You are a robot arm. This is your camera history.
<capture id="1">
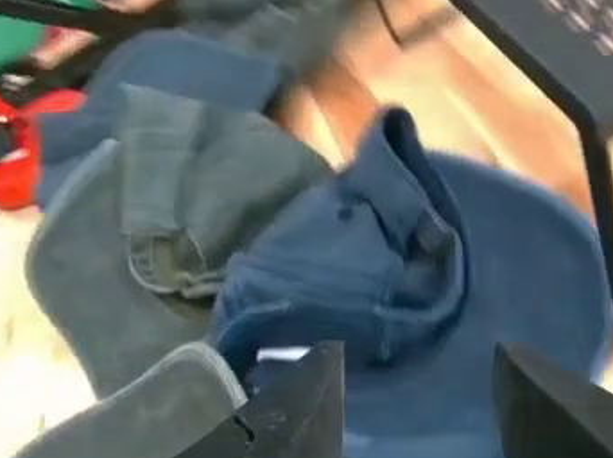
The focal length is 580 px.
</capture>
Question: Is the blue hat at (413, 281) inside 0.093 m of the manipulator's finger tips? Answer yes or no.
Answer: No

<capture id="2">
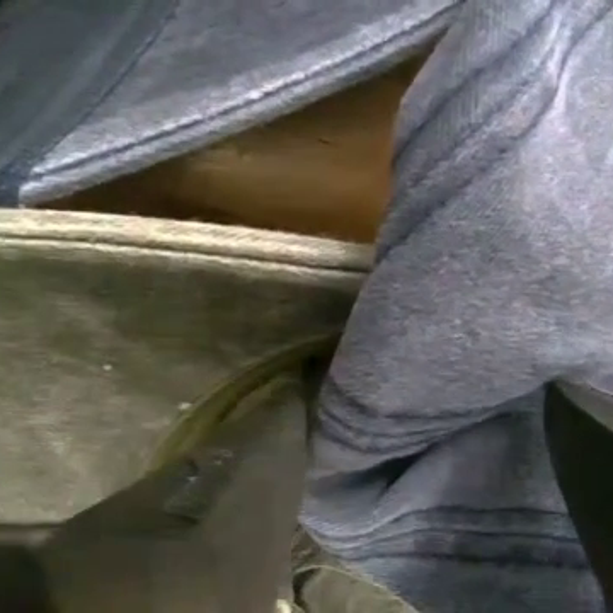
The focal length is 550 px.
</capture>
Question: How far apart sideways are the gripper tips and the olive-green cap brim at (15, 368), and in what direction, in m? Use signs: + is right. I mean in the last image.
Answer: -0.073

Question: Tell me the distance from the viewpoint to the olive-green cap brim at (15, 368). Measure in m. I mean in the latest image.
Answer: 0.094

